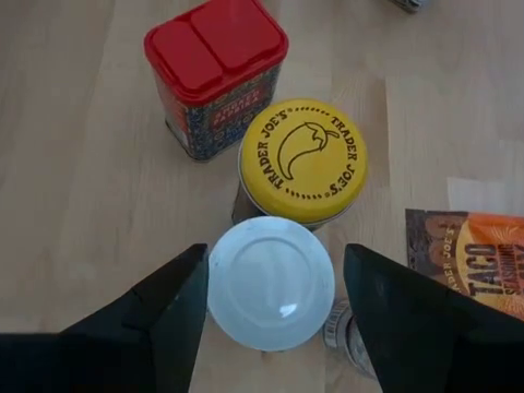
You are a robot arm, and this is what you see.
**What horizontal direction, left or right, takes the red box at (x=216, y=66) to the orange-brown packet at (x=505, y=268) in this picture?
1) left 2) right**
2)

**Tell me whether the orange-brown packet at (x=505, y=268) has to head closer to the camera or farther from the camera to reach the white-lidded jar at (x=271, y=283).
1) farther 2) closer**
2)

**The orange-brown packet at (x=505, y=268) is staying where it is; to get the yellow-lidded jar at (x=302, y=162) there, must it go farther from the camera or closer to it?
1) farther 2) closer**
1)

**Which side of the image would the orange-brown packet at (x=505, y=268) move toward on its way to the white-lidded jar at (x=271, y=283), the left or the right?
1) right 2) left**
2)

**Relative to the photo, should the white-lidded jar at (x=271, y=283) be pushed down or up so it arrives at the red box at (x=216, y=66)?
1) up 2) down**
1)

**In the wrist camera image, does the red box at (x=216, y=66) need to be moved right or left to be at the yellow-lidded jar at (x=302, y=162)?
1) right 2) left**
1)

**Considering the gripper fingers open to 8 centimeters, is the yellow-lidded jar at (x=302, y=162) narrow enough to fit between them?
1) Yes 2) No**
1)

